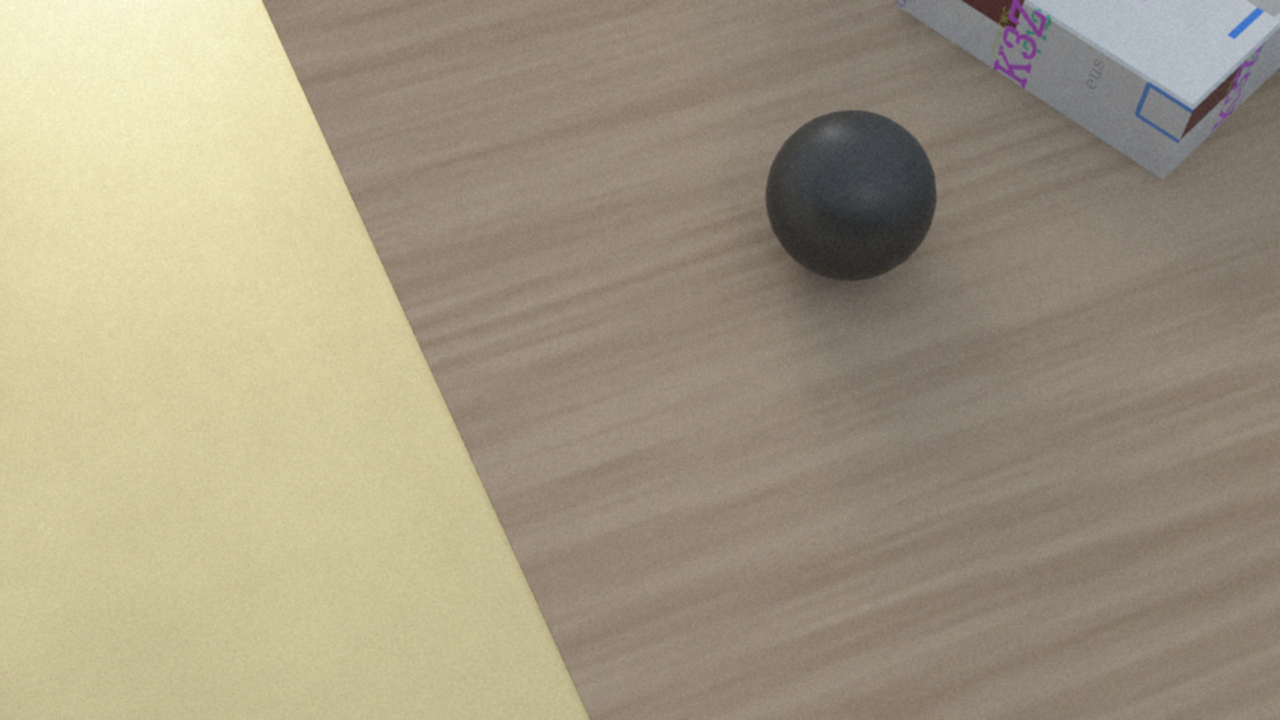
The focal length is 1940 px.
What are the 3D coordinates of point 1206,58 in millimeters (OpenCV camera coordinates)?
(139, -74, 476)

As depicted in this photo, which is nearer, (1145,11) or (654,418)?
(654,418)

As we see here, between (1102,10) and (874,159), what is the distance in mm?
91

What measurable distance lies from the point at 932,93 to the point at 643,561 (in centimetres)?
16.0

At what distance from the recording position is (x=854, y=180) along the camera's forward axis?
433 mm

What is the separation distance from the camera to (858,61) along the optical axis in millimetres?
506

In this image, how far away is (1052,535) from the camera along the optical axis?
42.5 centimetres

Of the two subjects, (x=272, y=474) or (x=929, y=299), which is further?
(x=929, y=299)

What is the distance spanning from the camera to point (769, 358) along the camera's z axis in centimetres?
44.9

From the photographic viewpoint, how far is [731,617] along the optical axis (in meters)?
0.41

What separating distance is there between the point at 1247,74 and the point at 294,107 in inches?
9.46

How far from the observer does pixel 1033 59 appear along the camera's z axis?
0.49 metres

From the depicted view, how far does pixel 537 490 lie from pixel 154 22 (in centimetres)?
17.3

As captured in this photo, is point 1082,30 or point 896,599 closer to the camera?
point 896,599

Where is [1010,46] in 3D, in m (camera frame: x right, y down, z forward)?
(0.095, -0.080, 0.497)

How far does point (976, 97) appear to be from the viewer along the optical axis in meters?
0.50

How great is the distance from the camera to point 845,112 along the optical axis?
1.464 feet

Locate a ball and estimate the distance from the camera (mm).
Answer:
[851,195], 433 mm
